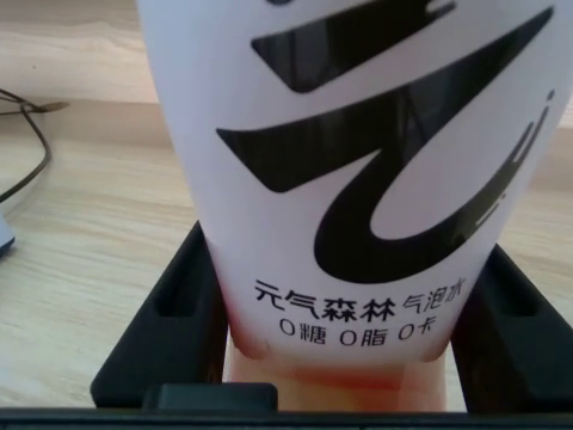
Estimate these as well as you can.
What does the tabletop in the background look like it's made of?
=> Light-coloured wood.
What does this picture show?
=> It shows a close-up of a white drink container with black Chinese lettering between dark gripper fingers, over a light wooden surface.
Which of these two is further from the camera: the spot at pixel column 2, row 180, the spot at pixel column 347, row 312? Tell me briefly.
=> The spot at pixel column 2, row 180, I'd say.
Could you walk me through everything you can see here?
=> A mostly white drink container with a big black brushstroke-style character and smaller Chinese text fills much of the view, with a reddish tint near its lower end. Black gripper parts sit on either side of it. Behind it is a pale wood-grain surface, with a thin dark cable at the left.
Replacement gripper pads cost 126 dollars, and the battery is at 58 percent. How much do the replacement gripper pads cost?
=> The replacement gripper pads cost 126 dollars.
